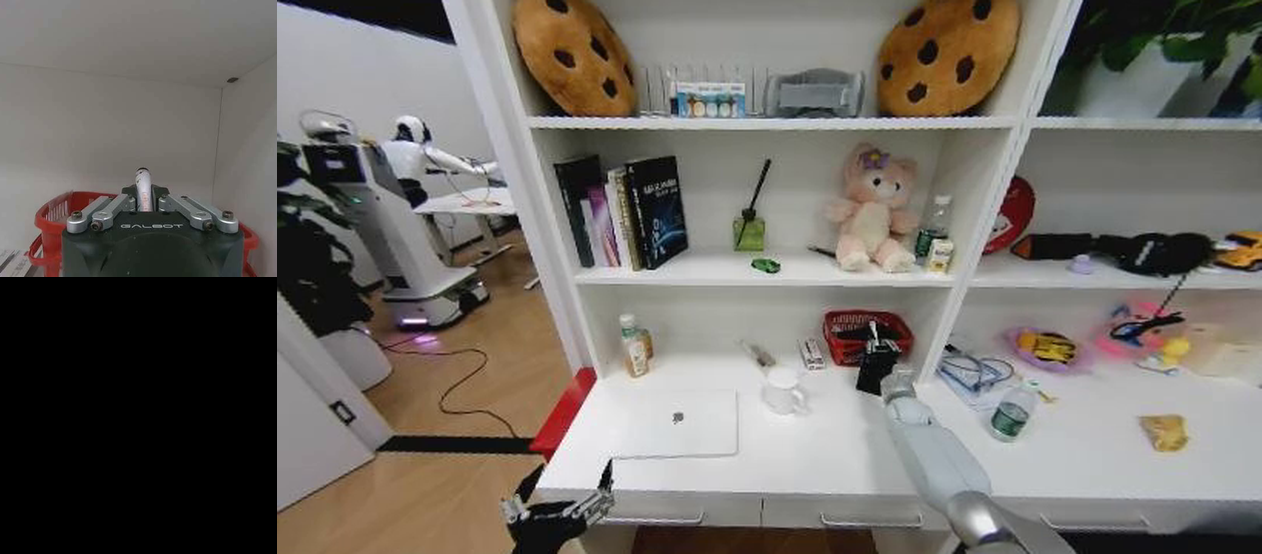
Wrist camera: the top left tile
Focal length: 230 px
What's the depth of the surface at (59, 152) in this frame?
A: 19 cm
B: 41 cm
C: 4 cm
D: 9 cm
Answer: B: 41 cm
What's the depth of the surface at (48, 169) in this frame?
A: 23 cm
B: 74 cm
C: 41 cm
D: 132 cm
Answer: C: 41 cm
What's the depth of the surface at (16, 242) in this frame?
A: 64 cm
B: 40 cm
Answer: B: 40 cm
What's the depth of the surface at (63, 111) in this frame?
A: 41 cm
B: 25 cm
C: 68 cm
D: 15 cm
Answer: A: 41 cm
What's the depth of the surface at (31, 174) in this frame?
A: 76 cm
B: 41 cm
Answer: B: 41 cm
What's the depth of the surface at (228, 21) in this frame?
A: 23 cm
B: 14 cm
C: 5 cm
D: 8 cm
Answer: A: 23 cm
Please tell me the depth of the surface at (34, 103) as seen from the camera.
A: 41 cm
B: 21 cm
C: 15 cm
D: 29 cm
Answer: A: 41 cm
